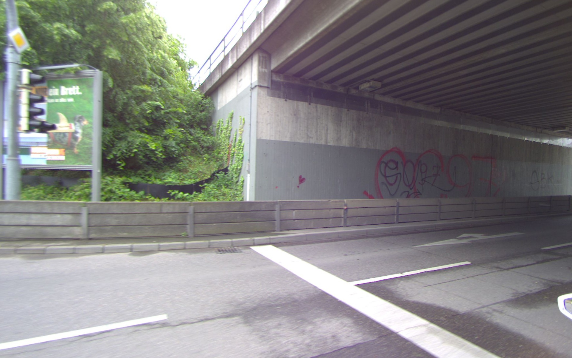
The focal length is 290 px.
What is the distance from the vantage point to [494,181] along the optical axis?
16.7 m

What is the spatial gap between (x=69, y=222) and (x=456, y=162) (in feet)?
51.9

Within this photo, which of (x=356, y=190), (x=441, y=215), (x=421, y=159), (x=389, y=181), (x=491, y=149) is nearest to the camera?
(x=441, y=215)

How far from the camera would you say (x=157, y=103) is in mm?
12399

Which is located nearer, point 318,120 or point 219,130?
point 318,120

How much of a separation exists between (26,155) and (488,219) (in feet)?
53.2

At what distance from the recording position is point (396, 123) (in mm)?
12761

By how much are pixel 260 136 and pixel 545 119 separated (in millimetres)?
17533

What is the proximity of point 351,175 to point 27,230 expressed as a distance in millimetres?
9732

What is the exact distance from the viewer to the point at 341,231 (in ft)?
26.3

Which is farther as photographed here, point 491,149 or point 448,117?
point 491,149

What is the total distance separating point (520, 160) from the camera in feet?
58.6

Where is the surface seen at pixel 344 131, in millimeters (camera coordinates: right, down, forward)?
(2185, -1858, 11408)

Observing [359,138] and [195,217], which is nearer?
[195,217]

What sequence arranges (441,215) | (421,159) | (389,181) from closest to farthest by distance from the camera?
(441,215) < (389,181) < (421,159)

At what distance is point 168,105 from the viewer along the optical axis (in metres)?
12.1

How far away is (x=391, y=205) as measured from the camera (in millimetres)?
9388

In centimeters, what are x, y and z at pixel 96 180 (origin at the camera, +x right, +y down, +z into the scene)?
(-566, -1, 867)

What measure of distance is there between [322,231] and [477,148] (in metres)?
12.6

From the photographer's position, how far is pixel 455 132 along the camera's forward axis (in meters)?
14.7

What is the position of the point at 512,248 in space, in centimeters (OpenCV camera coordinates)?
(510, 148, 667)

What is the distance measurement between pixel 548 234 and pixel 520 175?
11.3m

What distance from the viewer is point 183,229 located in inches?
261
